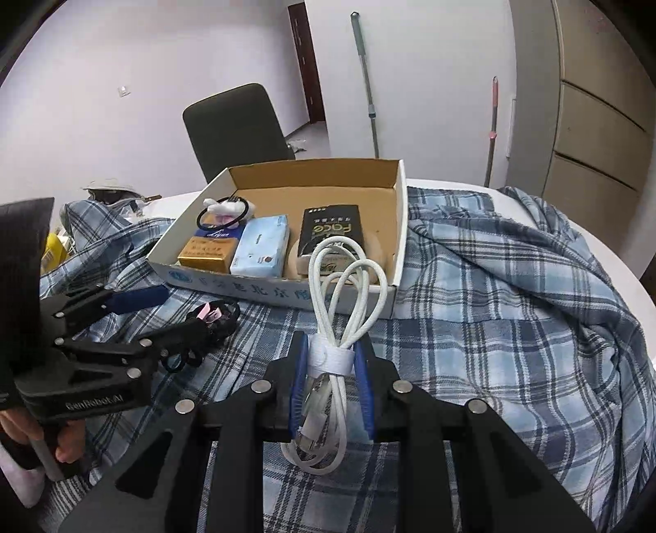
quick q: point (427, 377) under 0.33 m from the cam?
A. Yes
B. No
A.
I need to know: is point (126, 317) over 0.4 m from the camera?
A. No
B. Yes
A.
I'd like to know the distance between point (423, 384) and point (291, 96).
A. 6.122 m
B. 9.691 m
C. 3.868 m
D. 15.339 m
C.
I'd like the distance from the camera to point (342, 482).
A. 0.406 m
B. 0.204 m
C. 0.102 m
C.
I'm checking: point (122, 372) further than 0.03 m from the camera?
A. Yes
B. No
A.
From where this photo was taken, how far away is point (423, 384)?
A. 0.083 m
B. 0.131 m
B.
How long would a straight line from point (126, 317) to point (427, 377) be?
A. 0.072 m
B. 0.286 m
C. 0.143 m
B.
